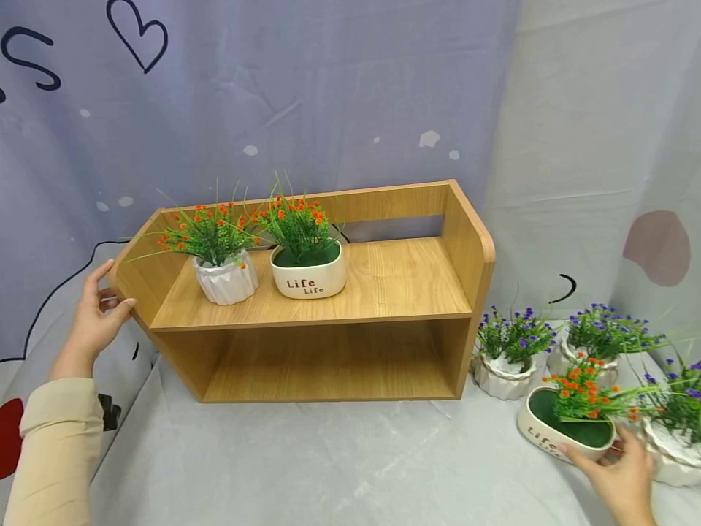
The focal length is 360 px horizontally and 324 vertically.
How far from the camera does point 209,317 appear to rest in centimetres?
53.5

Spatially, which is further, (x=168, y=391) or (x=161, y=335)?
(x=168, y=391)

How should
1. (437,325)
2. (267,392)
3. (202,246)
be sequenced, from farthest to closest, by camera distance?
(437,325), (267,392), (202,246)

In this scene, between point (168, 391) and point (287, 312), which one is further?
point (168, 391)

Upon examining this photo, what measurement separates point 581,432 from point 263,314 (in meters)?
0.513

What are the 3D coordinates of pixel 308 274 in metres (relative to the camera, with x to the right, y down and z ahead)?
(-0.062, 0.018, 0.519)

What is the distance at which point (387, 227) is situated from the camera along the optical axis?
0.657 meters

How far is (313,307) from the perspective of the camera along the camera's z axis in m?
0.535

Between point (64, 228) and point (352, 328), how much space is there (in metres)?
0.605

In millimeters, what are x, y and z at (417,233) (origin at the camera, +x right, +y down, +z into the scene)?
(118, -59, 665)

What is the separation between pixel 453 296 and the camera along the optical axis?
53.4 centimetres

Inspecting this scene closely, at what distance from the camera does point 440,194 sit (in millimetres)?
591

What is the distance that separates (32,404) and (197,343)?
0.318m

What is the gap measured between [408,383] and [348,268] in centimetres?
28.6

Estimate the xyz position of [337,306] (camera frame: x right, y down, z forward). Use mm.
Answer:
(-20, 72, 533)

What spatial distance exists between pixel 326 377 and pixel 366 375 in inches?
3.16

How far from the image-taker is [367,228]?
0.658 meters

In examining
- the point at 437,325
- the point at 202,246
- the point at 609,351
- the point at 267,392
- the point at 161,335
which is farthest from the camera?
the point at 437,325

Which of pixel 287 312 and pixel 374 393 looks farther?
pixel 374 393

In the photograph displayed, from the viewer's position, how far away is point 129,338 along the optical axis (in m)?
0.721

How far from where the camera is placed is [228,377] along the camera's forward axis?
0.730 metres

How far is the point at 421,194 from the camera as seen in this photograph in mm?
588

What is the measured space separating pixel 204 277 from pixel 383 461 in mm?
438
